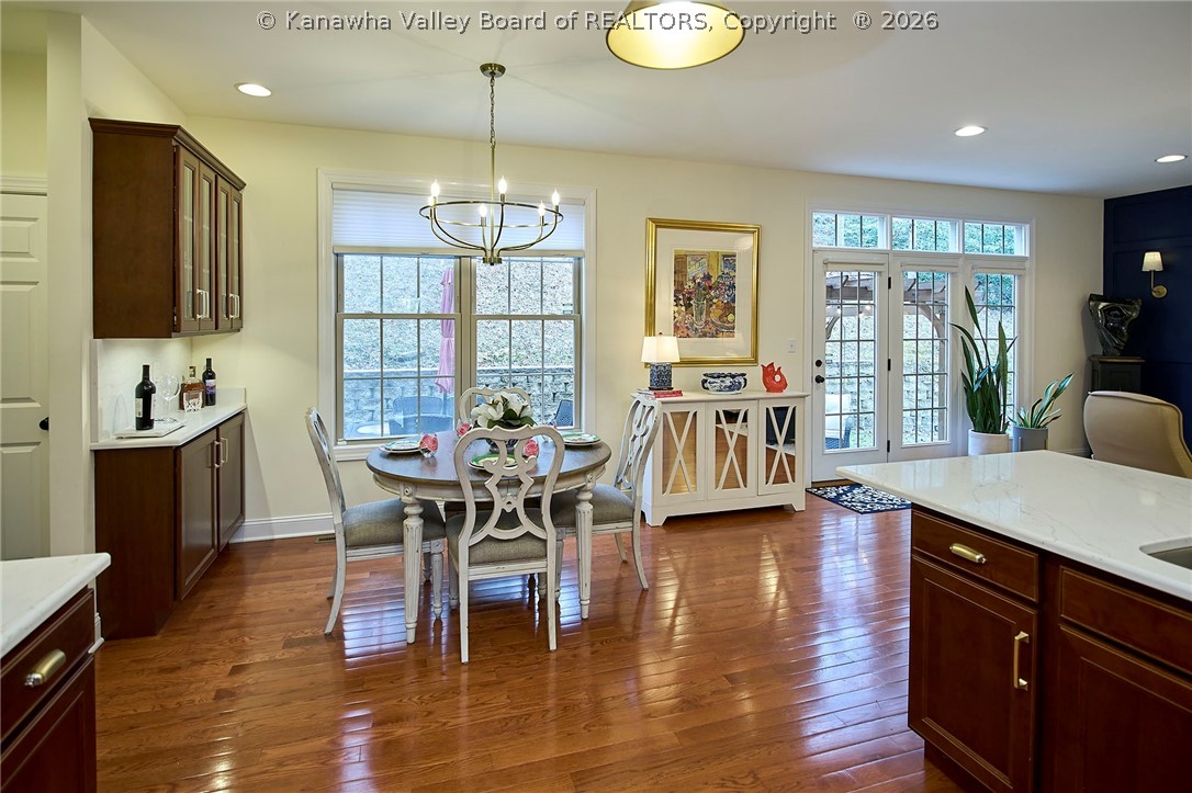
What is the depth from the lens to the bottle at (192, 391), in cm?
351.7
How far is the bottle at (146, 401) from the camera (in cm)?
275.4
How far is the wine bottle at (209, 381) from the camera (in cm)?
357.0
